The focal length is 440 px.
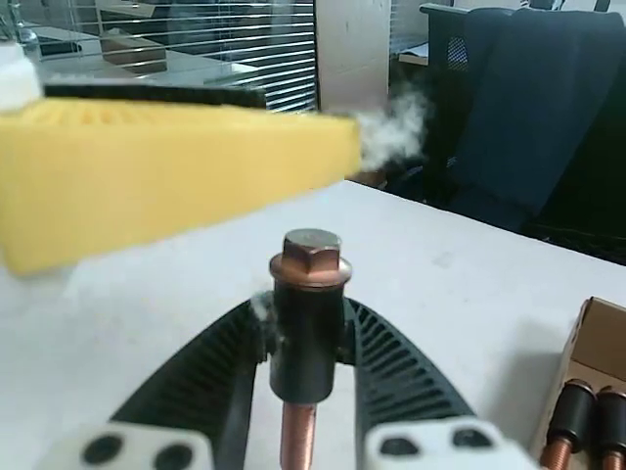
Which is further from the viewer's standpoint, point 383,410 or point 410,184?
point 410,184

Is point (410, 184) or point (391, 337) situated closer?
point (391, 337)

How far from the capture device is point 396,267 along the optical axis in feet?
1.174

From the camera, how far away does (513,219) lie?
444 millimetres

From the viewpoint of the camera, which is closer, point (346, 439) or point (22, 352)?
point (346, 439)

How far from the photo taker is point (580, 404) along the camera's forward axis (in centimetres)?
23.0

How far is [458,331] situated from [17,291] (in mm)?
314

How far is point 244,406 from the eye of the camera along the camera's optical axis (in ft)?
0.322

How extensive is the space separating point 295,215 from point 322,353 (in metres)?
0.311

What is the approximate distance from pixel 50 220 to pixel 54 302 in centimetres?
29.6

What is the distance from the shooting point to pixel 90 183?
6.4cm

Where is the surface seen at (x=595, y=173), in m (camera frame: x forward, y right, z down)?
(0.485, 0.299, -0.068)

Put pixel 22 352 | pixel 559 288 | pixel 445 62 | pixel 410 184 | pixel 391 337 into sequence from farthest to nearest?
pixel 410 184, pixel 445 62, pixel 559 288, pixel 22 352, pixel 391 337

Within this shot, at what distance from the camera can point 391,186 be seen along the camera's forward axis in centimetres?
75.9

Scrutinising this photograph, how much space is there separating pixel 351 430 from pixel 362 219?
0.728ft

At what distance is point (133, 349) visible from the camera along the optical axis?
280 millimetres

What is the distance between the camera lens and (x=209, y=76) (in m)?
0.885

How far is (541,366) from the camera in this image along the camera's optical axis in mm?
275

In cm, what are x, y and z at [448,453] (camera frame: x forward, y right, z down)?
(7.2, 2.1, 3.6)

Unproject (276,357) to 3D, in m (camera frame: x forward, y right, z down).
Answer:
(0.123, -0.013, 0.034)

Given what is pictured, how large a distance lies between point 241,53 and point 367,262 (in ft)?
2.311

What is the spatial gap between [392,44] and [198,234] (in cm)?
119.7

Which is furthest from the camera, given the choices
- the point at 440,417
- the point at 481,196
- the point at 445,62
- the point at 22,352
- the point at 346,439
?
the point at 445,62
